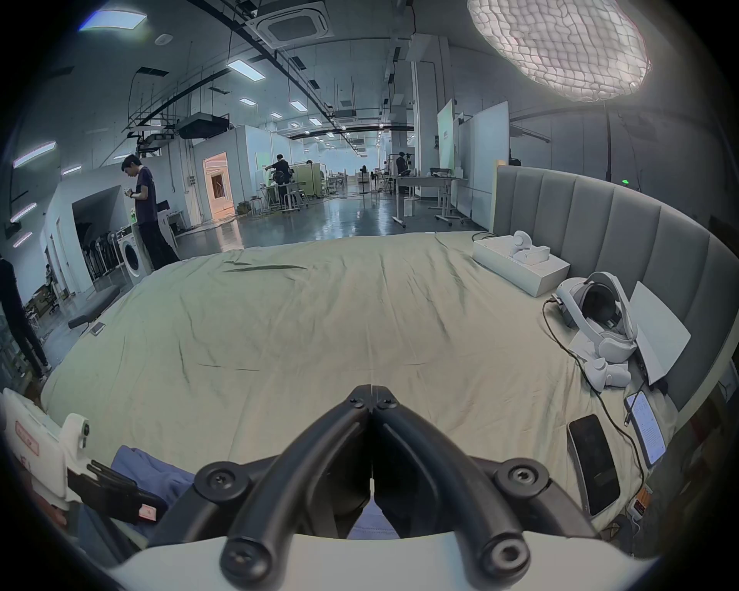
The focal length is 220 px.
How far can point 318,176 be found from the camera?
576.8cm

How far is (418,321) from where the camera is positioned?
44.4cm

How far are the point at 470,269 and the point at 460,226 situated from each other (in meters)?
2.81

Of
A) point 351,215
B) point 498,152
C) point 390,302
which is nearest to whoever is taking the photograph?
point 390,302

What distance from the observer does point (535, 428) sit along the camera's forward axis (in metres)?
0.21

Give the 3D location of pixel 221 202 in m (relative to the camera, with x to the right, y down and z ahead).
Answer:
(-5.066, -3.181, 5.963)

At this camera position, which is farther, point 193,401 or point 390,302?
point 390,302

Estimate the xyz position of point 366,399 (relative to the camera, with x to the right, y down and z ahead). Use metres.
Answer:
(-0.001, 0.045, 0.090)

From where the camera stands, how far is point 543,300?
47.4 centimetres

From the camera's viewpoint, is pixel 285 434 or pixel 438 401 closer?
pixel 285 434

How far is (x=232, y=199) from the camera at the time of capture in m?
5.83

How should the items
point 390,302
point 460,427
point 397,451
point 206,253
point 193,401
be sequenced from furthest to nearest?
point 206,253 > point 390,302 > point 193,401 > point 460,427 > point 397,451

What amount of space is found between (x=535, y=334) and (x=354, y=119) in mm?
7813

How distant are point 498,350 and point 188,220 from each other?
322.90 inches

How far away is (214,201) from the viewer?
581.5cm

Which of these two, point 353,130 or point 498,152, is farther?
point 353,130

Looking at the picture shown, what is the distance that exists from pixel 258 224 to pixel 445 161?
3.99 m

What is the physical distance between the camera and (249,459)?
20.7 centimetres

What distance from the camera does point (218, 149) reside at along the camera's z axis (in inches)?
193.72

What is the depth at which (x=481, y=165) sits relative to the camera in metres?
2.55

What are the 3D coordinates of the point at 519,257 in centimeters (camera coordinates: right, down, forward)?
(43.9, -11.2, 54.0)

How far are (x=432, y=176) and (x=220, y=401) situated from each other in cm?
354.0

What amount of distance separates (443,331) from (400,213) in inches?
135.01
